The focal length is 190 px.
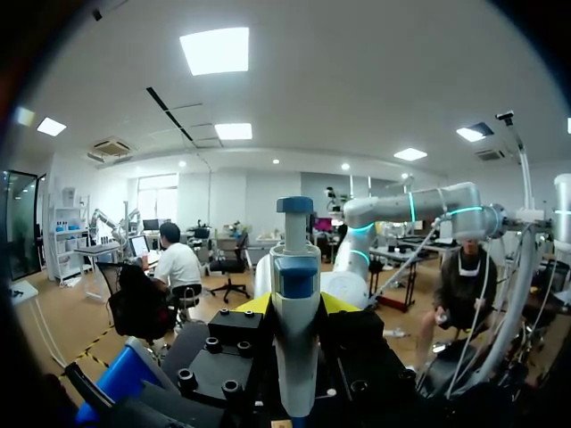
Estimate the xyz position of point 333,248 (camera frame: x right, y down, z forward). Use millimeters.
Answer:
(1014, 656, 4861)

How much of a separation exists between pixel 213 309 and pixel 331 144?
11.734 ft

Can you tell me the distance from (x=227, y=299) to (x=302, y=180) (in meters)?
3.890

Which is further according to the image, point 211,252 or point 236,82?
point 211,252

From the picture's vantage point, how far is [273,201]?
16.973ft

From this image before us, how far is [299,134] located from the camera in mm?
3103

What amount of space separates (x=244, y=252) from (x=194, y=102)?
2.311 metres

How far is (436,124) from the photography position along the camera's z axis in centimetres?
200.2

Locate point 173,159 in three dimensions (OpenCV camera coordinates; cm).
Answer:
(-269.0, -143.0, 342.4)

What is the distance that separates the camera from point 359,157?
4044 millimetres

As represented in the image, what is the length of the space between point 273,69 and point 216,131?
1735mm

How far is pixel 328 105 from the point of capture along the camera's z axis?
2126mm

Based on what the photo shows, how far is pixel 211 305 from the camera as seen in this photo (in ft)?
7.455

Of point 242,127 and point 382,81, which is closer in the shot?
point 382,81

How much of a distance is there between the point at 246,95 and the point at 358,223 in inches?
83.84

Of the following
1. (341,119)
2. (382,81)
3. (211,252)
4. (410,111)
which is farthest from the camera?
(211,252)

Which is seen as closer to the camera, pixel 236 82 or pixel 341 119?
pixel 236 82

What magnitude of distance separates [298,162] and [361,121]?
223.5 centimetres

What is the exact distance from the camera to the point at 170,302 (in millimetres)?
1050

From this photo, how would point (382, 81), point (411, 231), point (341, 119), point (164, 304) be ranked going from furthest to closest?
point (411, 231) → point (341, 119) → point (382, 81) → point (164, 304)

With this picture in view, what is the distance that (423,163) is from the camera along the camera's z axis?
4002mm

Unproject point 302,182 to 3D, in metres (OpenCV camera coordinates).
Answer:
(0.219, -1.179, 5.376)

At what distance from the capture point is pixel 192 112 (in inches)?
79.22
